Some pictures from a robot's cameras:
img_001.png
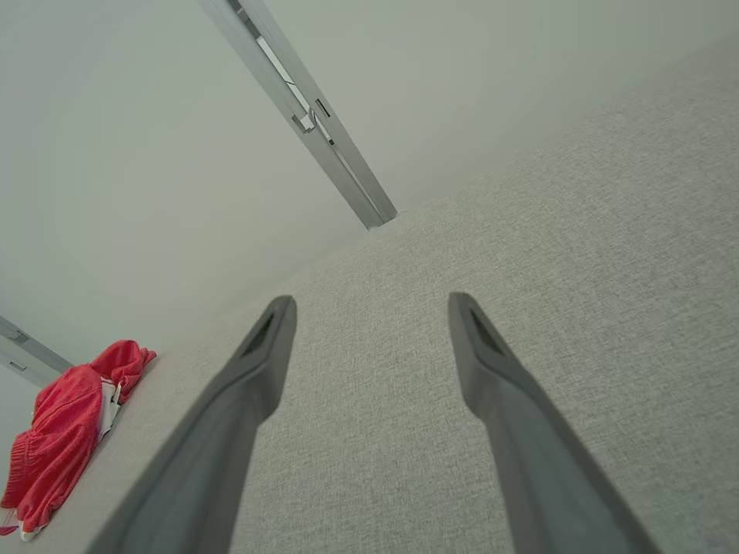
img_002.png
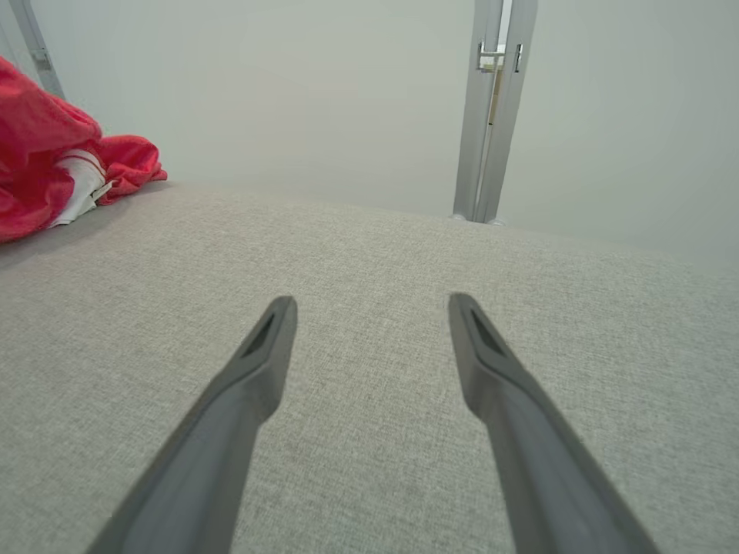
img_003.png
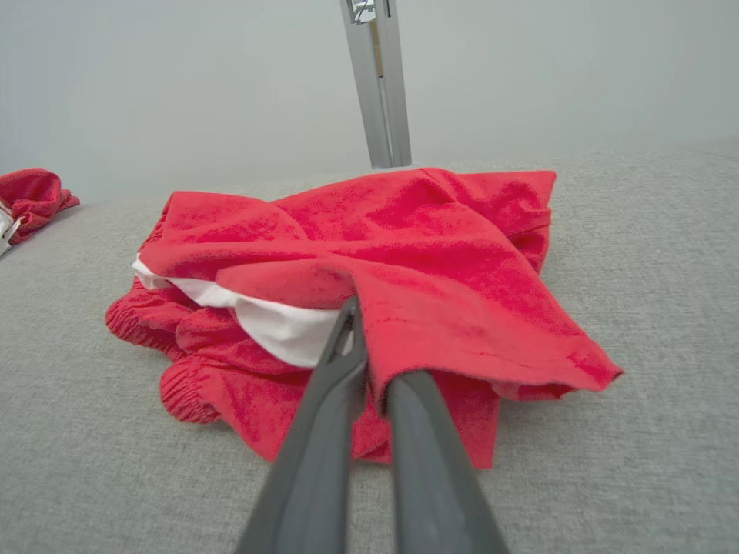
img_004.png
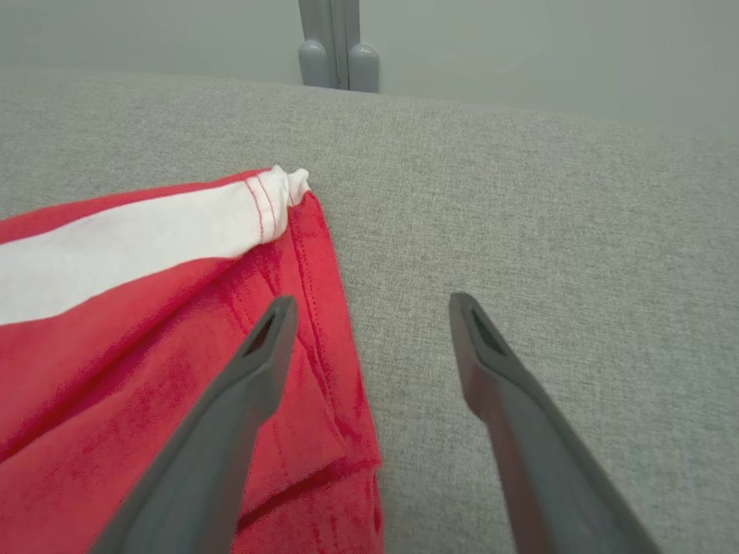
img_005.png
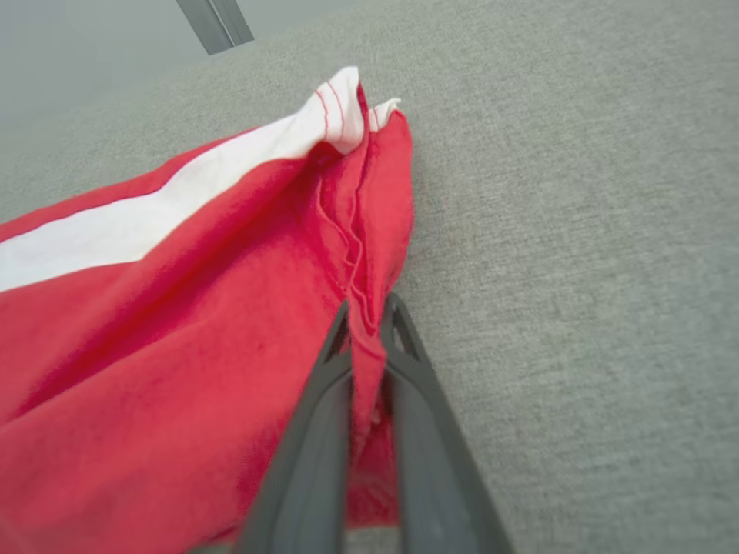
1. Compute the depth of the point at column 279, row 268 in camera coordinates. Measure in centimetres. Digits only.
12.4
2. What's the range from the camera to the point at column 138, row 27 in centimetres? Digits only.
50.8
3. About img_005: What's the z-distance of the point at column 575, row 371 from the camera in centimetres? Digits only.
10.3
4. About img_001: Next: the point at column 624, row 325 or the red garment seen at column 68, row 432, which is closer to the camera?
point at column 624, row 325
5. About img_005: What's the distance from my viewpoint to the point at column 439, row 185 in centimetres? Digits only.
14.4
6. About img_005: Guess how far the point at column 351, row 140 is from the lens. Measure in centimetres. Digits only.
12.6
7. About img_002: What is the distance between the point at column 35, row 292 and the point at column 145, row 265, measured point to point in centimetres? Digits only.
8.0
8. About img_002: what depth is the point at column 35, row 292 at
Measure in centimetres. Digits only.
27.1
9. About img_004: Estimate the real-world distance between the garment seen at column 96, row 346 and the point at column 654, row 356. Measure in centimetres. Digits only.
20.6
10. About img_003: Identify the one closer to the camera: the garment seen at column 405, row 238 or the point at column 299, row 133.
garment seen at column 405, row 238
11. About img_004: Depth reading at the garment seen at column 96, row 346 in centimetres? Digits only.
12.7
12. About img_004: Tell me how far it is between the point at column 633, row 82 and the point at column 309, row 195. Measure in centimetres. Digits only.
47.8
